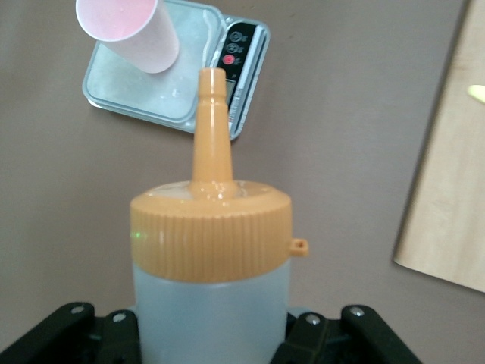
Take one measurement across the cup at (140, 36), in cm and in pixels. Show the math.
Physical size ≈ 8.6 cm
Edges: (91, 36), (176, 36)
Apparent size = 176 - 91 = 85 px
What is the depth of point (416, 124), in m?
0.327
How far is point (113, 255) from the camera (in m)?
0.365
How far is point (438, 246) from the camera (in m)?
0.297
